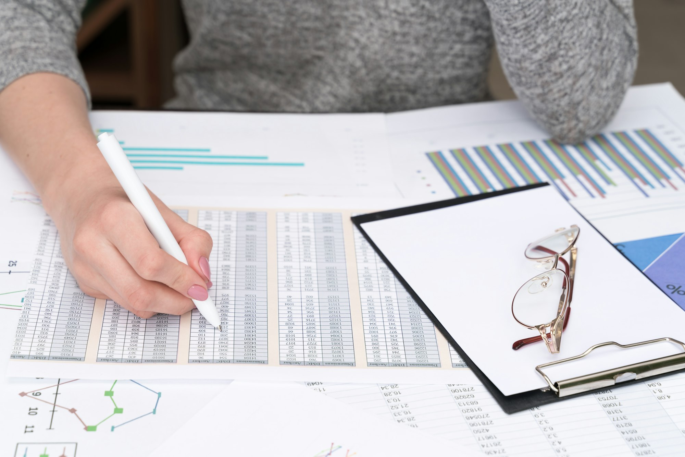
[request] Determine whether the surface at (479, 151) or the white ballpoint pen is closer to the camera.
[reply] white ballpoint pen
[request] Determine whether the surface at (363, 256) or the surface at (206, 141) is closer to the camera.
[reply] surface at (363, 256)
[request] Could you estimate how far the eyeglasses is from the camera (centimeters)?
[reply] 58.9
[request] What depth does the camera see the surface at (176, 306) at (centimeters)?
[reply] 55.5
[request] How distant is the eyeglasses at (547, 289) from the white ballpoint pen at (149, 213) (centimeters)?
[reply] 25.3
